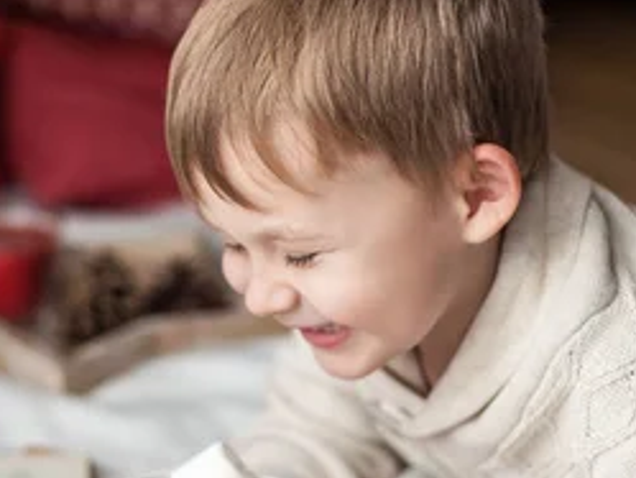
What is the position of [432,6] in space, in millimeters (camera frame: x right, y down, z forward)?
(59, -120, 844)

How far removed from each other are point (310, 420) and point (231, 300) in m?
0.38

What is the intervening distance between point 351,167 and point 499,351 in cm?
17

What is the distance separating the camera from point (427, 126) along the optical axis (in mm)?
841

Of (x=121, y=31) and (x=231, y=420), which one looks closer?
(x=231, y=420)

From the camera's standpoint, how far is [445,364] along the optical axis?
995 millimetres

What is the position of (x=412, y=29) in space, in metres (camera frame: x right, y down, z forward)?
(0.05, -0.11, 0.84)

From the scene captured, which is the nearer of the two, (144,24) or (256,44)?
(256,44)

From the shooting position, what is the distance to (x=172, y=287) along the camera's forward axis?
146 cm

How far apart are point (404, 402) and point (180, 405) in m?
0.34

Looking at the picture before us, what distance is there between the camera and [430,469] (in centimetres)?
110

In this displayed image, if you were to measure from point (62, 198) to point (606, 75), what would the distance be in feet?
3.14

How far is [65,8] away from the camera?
188cm

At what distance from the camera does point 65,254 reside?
154 centimetres

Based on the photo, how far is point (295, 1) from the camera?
833 mm

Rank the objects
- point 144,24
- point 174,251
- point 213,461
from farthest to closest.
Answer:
point 144,24 → point 174,251 → point 213,461

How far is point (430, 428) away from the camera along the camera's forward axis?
978 millimetres

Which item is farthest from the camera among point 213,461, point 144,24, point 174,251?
point 144,24

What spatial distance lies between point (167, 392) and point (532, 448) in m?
0.45

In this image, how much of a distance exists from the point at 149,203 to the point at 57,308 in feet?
1.03

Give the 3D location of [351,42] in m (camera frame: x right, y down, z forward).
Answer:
(0.02, -0.10, 0.82)

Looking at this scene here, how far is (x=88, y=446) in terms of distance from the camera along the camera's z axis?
1233 mm

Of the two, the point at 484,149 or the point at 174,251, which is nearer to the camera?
the point at 484,149
